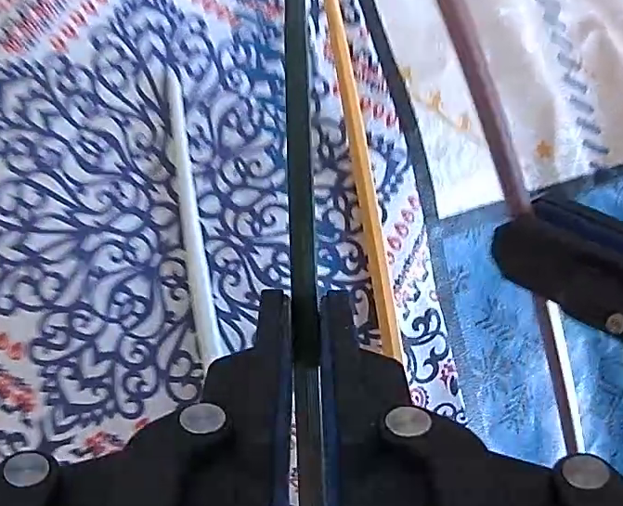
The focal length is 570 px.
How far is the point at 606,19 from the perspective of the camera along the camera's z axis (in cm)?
24.1

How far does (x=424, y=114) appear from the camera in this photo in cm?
19.3

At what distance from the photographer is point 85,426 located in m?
0.15

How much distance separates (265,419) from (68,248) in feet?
0.31

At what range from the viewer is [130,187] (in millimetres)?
159

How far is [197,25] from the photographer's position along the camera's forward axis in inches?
6.63

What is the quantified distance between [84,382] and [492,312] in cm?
14.0

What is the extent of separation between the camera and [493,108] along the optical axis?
20.7cm

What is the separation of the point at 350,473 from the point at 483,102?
168 millimetres

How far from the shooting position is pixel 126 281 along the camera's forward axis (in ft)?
0.51

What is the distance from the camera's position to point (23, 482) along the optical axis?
6.6cm

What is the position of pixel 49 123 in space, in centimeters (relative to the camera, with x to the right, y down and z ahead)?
(-7.7, -3.6, 15.1)

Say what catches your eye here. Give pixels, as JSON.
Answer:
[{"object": "dark green chopstick", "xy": [297, 123]}]

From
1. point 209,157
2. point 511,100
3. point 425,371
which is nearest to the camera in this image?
point 209,157

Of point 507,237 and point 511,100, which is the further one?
point 511,100

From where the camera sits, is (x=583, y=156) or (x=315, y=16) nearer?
(x=315, y=16)

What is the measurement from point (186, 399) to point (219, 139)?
7.8 centimetres

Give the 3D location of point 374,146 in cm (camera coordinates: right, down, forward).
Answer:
(2.1, -3.5, 18.4)
